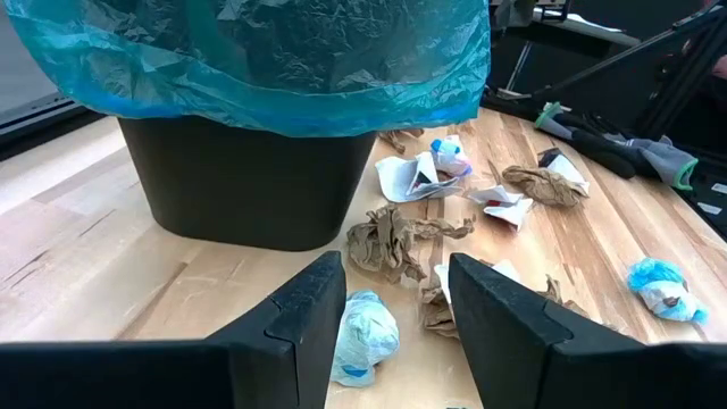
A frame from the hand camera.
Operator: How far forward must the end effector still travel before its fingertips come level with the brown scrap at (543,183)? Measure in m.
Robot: Looks like 0.312 m.
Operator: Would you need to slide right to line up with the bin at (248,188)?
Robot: No
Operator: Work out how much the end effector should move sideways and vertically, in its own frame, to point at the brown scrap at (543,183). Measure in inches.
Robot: Go 7.6 in right and 2.5 in down.
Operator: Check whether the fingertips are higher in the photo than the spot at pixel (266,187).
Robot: No.
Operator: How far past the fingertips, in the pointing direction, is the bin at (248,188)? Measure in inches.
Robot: 4.9 in in the pointing direction.
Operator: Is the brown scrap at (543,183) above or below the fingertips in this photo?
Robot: In the photo, the brown scrap at (543,183) is above the fingertips.
